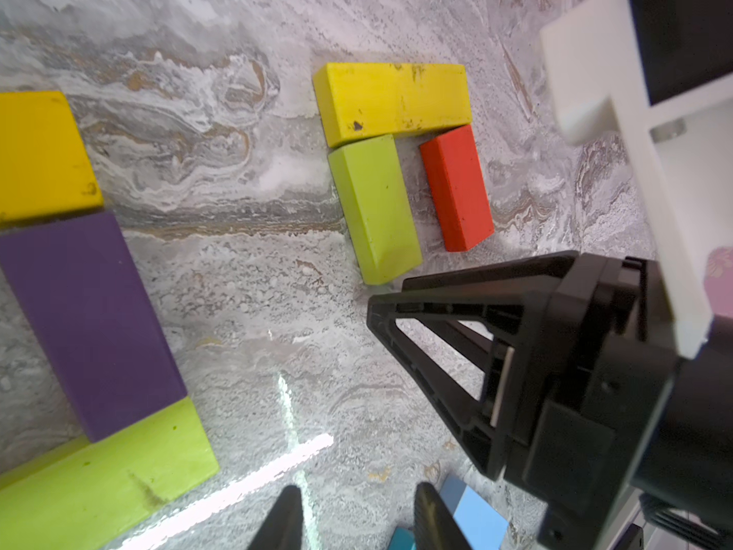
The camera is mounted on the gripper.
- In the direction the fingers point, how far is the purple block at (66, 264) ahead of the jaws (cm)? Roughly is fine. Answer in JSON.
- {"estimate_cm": 3}
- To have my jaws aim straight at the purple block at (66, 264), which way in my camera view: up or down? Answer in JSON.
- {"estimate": "up"}
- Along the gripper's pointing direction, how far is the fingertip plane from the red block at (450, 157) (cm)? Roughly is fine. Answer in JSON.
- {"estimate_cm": 14}
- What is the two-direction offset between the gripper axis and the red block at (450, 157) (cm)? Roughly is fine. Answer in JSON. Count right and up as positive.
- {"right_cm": 5, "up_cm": 7}
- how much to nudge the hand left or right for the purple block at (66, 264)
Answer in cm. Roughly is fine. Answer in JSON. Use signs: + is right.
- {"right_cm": -8}
